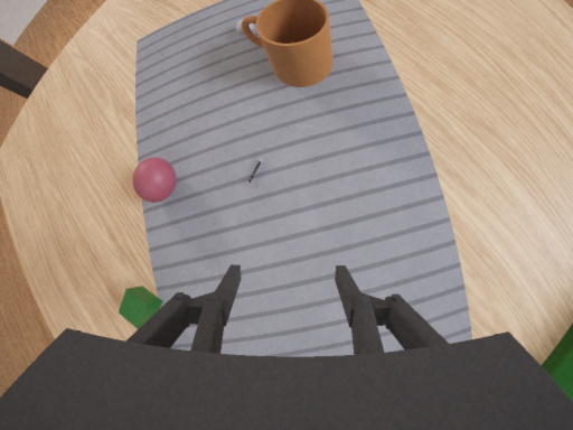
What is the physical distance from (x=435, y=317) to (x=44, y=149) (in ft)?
2.365

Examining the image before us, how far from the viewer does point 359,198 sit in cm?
31.7

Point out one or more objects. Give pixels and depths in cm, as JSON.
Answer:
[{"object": "mug", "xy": [291, 28], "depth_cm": 32.2}, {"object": "ball", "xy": [153, 179], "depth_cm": 31.1}, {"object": "cube", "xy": [139, 306], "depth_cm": 31.3}, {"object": "bolt", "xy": [255, 169], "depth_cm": 33.8}]

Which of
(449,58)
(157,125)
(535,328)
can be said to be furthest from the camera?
(157,125)

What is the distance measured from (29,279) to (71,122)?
322 millimetres

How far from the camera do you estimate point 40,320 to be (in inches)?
60.33

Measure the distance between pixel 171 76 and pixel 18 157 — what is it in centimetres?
45.6

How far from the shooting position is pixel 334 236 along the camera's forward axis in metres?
0.318

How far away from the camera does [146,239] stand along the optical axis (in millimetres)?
363

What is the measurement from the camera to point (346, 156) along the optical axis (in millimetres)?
325

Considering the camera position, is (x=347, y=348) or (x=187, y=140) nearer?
(x=347, y=348)

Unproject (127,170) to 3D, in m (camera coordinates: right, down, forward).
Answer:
(-0.235, -0.065, 0.382)

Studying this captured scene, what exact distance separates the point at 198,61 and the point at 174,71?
4.3 centimetres

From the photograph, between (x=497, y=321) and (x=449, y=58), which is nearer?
(x=497, y=321)

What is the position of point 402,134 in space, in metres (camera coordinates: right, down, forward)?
(0.136, -0.094, 0.315)

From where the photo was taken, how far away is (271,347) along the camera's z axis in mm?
317

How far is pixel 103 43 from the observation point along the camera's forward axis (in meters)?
0.437

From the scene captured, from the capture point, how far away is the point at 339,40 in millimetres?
342
